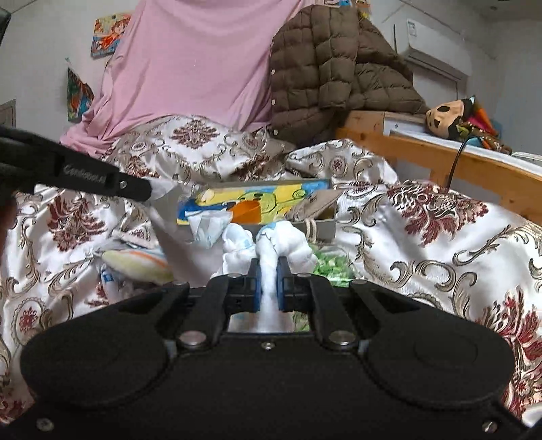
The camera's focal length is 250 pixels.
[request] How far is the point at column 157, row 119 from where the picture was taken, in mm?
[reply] 913 mm
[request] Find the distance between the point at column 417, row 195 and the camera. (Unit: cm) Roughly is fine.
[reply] 39 cm
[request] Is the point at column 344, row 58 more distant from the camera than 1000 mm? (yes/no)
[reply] no
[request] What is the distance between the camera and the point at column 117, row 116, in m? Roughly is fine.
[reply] 0.91 m
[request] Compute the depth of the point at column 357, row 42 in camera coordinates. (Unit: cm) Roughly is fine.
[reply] 73 cm
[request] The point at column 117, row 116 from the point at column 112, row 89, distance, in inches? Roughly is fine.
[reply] 5 in
